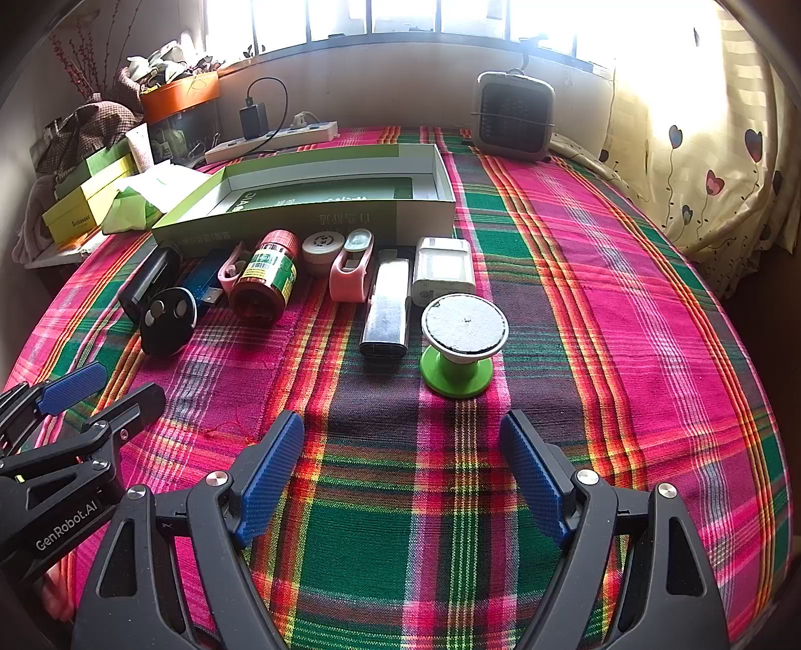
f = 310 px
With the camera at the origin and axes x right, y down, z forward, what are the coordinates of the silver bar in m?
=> (-0.007, -0.012, 0.152)
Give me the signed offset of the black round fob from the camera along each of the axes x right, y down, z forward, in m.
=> (-0.133, -0.010, 0.140)
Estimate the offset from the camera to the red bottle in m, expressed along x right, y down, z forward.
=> (-0.066, -0.028, 0.141)
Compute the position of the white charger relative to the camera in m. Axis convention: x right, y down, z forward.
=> (0.024, -0.036, 0.160)
